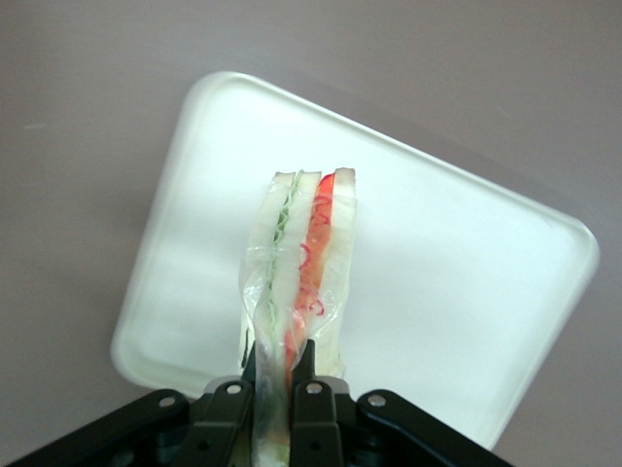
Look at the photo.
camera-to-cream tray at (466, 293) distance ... 0.347 m
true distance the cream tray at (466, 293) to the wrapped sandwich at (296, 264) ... 0.252 m
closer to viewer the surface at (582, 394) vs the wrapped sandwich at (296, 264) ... The wrapped sandwich at (296, 264)
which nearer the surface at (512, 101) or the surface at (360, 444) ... The surface at (360, 444)
